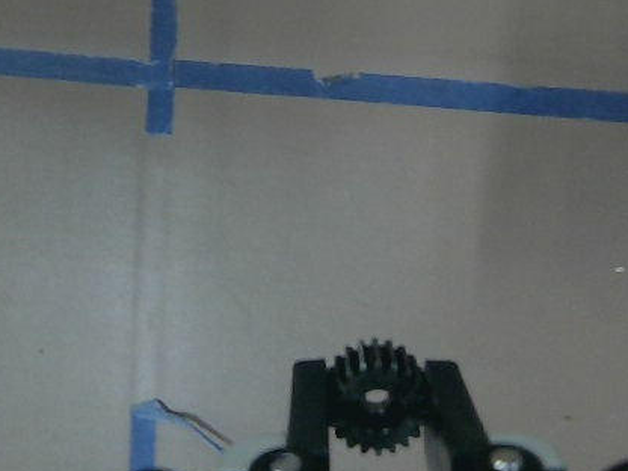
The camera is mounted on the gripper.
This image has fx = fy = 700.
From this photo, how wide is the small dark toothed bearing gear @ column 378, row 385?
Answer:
1.9 cm
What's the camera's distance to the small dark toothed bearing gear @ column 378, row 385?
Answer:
14.2 cm
